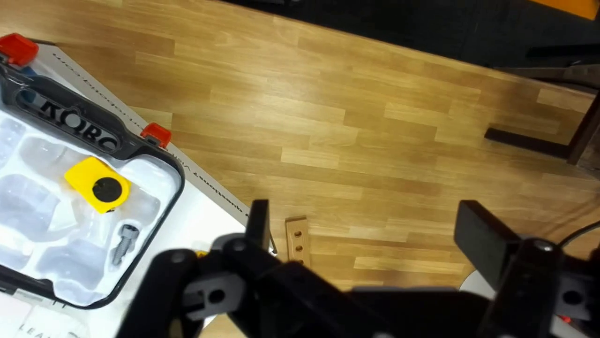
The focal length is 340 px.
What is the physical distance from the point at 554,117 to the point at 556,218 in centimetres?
23.9

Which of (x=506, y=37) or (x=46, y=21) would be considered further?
(x=506, y=37)

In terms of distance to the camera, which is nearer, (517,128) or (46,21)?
(46,21)

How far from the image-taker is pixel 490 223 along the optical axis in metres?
0.133

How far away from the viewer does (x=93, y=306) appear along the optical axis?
42.9 cm

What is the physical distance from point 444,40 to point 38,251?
58.91 inches

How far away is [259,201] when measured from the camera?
15.4 centimetres

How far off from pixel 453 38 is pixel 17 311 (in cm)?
158.1

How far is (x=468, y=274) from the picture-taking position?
763mm

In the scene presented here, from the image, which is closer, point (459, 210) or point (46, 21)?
point (459, 210)

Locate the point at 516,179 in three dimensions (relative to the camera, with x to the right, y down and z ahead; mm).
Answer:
(450, 17, 716)

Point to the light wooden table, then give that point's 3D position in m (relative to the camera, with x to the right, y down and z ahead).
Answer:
[327, 117], at (0.047, -0.092, 0.588)

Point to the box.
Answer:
(202, 211)

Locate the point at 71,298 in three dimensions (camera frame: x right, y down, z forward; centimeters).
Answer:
(-27.8, 15.5, 41.8)

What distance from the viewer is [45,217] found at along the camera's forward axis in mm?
400

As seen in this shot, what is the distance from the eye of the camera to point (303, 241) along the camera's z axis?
0.641 metres

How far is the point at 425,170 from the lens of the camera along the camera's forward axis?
66.1 centimetres

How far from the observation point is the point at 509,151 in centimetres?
69.2

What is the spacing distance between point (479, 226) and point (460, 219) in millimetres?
19
